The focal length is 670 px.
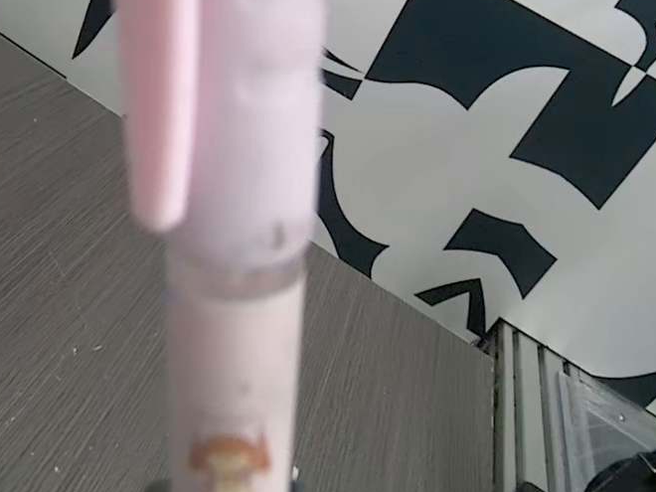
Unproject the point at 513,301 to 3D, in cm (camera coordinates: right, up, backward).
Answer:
(19.4, -4.9, -79.0)

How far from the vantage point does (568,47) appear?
65.6cm

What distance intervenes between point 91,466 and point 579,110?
0.531m

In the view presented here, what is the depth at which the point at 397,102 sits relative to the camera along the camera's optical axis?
71.3 centimetres

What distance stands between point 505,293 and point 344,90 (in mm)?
273

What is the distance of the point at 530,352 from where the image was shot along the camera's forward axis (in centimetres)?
78.8

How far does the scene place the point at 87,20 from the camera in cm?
74.7

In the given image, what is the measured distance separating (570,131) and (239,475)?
69.0 centimetres

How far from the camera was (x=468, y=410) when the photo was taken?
661 millimetres

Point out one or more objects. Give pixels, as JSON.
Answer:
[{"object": "pink pen", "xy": [232, 452]}]

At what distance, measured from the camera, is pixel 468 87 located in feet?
2.268

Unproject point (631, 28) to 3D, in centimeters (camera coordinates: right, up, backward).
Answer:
(26.9, 19.0, -63.8)

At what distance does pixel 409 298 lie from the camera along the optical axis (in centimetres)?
81.7

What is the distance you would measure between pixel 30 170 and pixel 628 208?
581 millimetres

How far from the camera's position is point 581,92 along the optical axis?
673 millimetres
